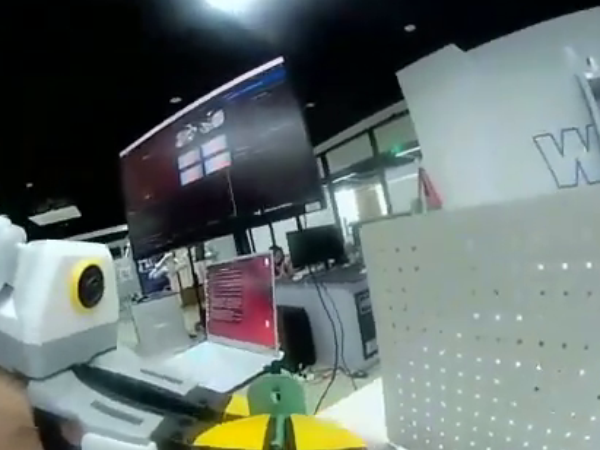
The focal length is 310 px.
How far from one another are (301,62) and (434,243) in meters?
2.75

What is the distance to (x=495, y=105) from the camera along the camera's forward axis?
2.18 m

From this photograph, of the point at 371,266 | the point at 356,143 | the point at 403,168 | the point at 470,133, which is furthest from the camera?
the point at 356,143

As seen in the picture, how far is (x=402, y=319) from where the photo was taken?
378 mm

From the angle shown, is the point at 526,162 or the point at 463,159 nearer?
the point at 526,162

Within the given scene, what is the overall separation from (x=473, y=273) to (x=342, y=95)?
3.46 m

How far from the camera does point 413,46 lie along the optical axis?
2429 millimetres

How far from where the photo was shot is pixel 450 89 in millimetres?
2465

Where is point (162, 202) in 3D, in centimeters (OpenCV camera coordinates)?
(-36.6, -7.0, 77.4)

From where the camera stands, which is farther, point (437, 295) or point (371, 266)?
point (371, 266)

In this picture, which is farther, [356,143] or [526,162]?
[356,143]

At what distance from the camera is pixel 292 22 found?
2.04 meters

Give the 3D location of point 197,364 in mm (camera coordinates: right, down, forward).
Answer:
(-264, 358, 710)

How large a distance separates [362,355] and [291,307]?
0.76 m

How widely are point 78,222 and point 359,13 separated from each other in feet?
17.47

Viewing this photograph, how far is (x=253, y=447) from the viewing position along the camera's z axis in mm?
68

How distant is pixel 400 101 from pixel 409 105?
0.82 metres

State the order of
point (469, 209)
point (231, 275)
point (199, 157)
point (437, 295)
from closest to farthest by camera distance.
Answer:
point (469, 209), point (437, 295), point (199, 157), point (231, 275)

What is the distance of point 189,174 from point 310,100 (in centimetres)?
297.2

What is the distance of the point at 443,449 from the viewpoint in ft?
1.04

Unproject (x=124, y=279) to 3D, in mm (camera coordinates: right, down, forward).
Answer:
(-3083, 889, 4757)

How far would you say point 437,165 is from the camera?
2.70m

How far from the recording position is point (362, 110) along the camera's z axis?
148.84 inches
